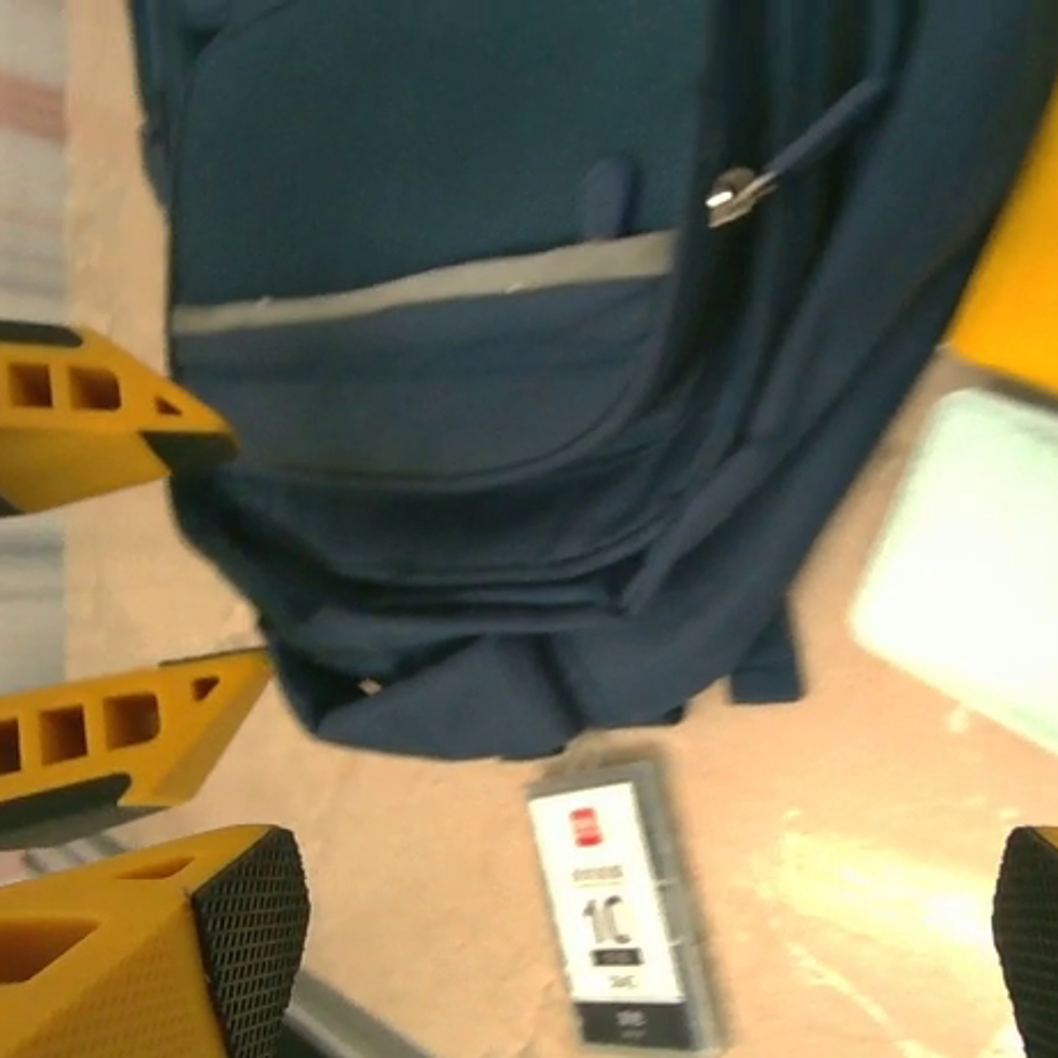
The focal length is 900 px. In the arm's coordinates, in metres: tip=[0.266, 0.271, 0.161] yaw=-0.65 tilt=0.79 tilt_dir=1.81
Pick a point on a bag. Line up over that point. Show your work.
Bag: pixel (564, 296)
Where the gripper would land: (1016, 702)
Error right in the picture ≈ -0.094 m
Error up in the picture ≈ 0.094 m
Picture right, in the arm's axes = (cos(yaw), sin(yaw)) = (cos(-0.65), sin(-0.65)) = (0.796, -0.605)
Picture up, in the arm's axes = (-sin(yaw), cos(yaw)) = (0.605, 0.796)
Move = error right · picture right + error up · picture up = -0.094 · (0.796, -0.605) + 0.094 · (0.605, 0.796) = (-0.018, 0.132) m
New position = tip + move = (0.266, 0.271) + (-0.018, 0.132) = (0.248, 0.403) m
Distance to move = √((-0.018)² + 0.132²) = 0.133 m
Lined up before moving (within 0.02 m)? 0.133 ≥ 0.02, so no
